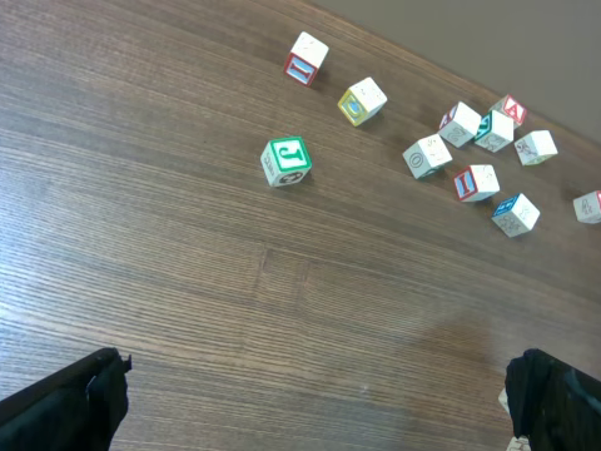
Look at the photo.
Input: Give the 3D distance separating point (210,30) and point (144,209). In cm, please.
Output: It's about 19 centimeters.
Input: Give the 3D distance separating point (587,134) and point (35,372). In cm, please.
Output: It's about 66 centimeters.
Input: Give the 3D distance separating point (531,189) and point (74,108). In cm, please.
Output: It's about 47 centimeters.
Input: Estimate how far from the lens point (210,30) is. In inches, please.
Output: 15 inches.
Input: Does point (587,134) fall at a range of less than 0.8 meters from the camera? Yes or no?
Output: Yes
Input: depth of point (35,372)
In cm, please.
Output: Close to 26 centimeters.
